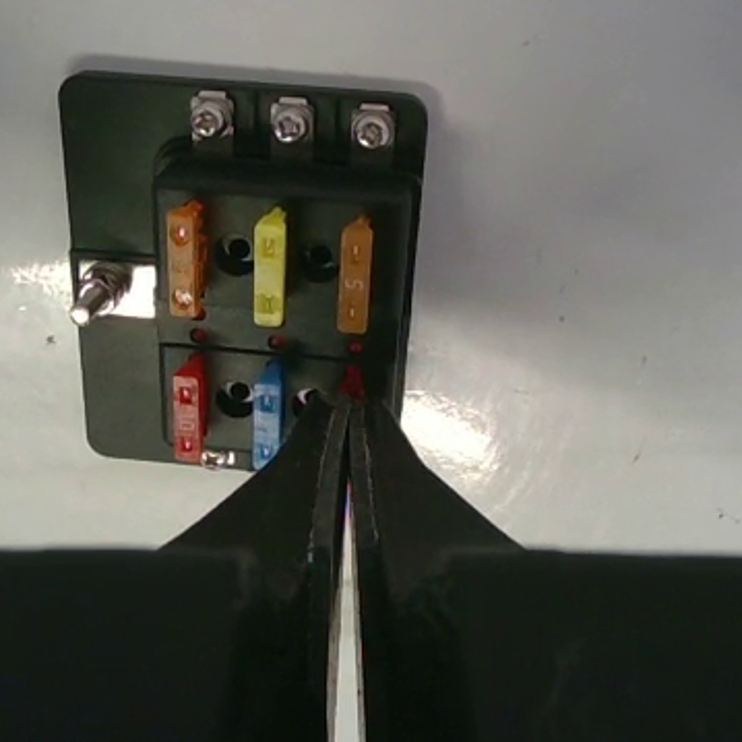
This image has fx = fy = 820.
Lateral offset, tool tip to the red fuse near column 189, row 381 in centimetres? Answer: Left 2.8 centimetres.
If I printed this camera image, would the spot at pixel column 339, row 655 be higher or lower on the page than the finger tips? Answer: Lower.
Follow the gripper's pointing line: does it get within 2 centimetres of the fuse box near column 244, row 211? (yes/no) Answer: No.
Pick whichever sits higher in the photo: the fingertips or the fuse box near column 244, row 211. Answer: The fuse box near column 244, row 211.
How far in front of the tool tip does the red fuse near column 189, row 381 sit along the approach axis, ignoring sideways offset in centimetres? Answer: 0.9 centimetres.
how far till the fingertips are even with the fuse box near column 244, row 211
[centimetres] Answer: 2.6 centimetres.
